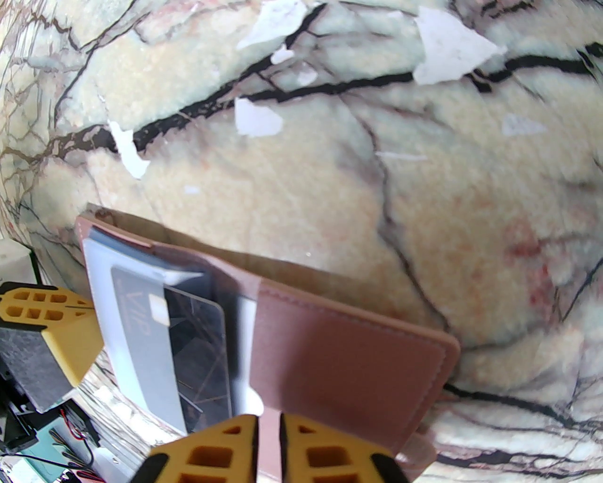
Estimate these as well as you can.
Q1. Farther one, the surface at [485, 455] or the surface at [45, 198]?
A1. the surface at [45, 198]

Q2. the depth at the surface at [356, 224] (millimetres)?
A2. about 78 mm

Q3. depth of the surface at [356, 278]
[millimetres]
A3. about 82 mm

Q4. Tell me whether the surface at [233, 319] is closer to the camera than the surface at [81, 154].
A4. yes

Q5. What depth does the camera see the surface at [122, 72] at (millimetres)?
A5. about 99 mm

